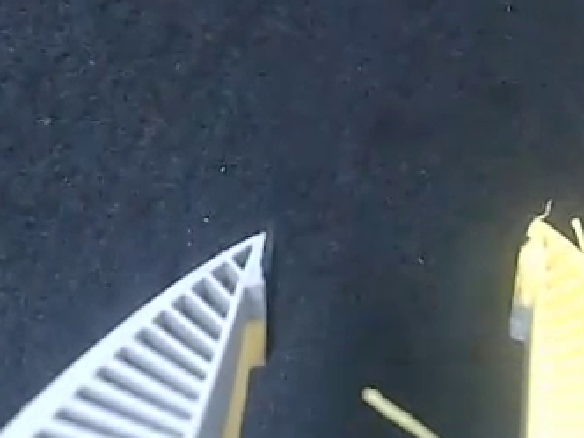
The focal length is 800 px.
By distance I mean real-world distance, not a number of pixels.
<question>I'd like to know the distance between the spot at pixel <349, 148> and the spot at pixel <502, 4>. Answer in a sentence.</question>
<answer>The distance is about 6.7 centimeters.</answer>
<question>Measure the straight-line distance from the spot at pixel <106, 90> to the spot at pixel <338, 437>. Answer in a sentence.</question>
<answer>I get 10.0 centimeters.</answer>
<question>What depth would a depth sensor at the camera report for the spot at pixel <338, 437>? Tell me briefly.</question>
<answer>Somewhere near 18.0 centimeters.</answer>
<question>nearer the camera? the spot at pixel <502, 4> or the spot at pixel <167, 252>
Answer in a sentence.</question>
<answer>The spot at pixel <167, 252> is closer.</answer>
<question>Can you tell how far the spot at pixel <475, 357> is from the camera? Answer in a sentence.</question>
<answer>It's roughly 18.8 centimeters from the lens.</answer>
